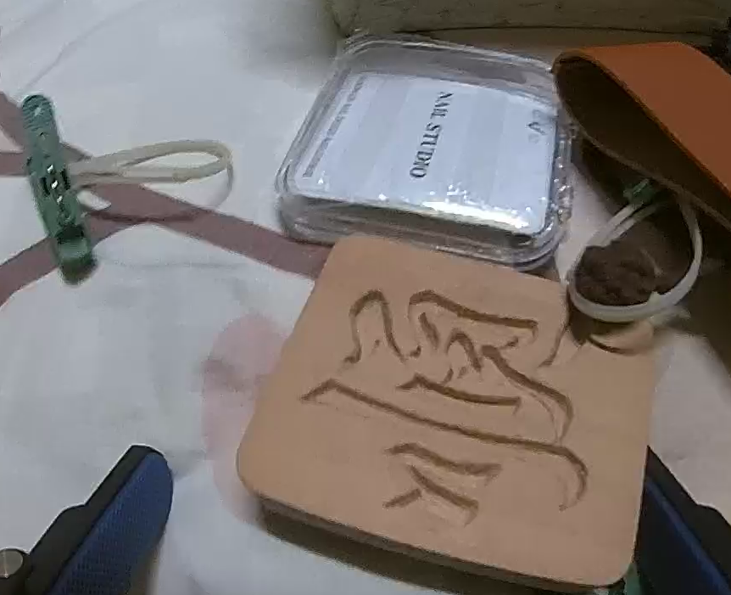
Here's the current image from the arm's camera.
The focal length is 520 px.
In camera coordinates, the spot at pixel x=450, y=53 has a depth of 15.1 cm.
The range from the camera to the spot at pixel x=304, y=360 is 10.0 cm.
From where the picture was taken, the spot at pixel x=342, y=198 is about 12.5 cm away.
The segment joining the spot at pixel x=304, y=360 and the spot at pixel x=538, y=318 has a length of 4.7 cm.
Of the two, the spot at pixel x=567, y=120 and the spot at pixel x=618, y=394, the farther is the spot at pixel x=567, y=120.
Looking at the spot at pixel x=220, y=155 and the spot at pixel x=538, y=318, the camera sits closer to the spot at pixel x=538, y=318.
